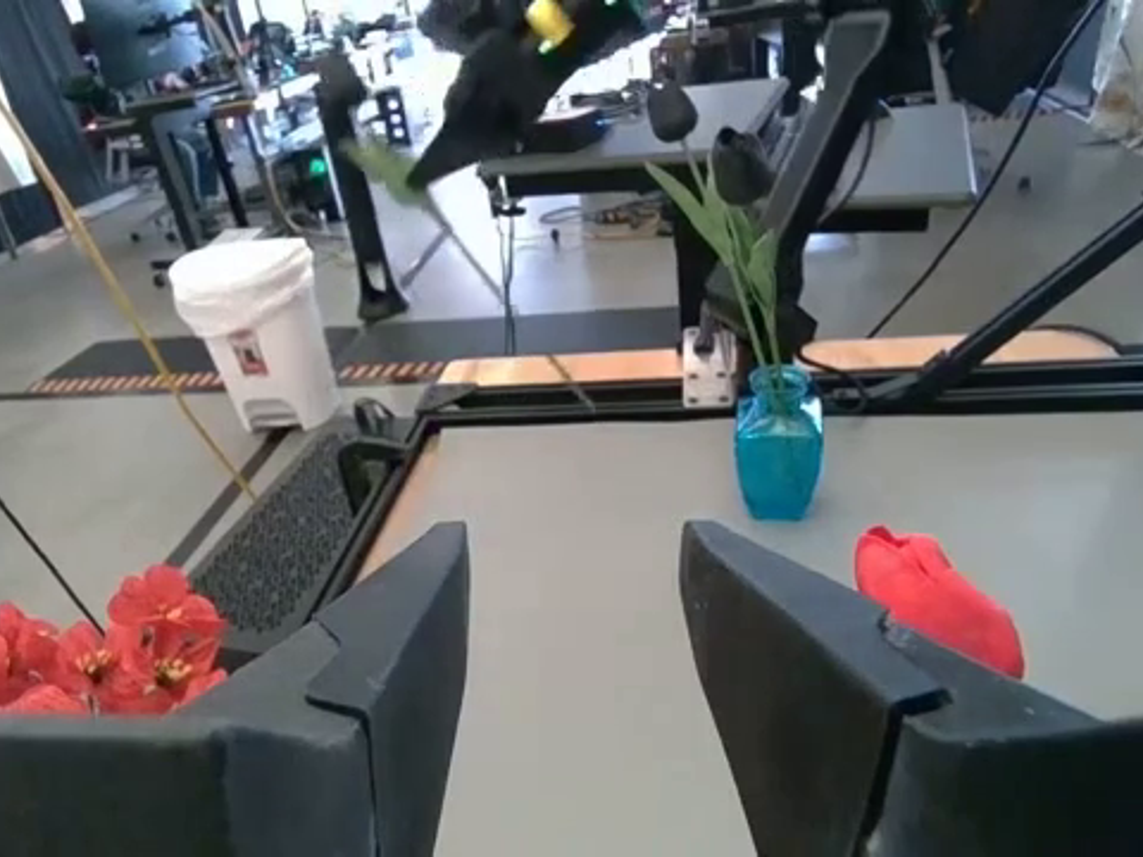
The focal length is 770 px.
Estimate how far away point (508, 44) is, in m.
0.494
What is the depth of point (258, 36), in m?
3.717
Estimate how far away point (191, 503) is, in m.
2.362
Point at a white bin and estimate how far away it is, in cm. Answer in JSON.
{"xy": [244, 282], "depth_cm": 232.1}
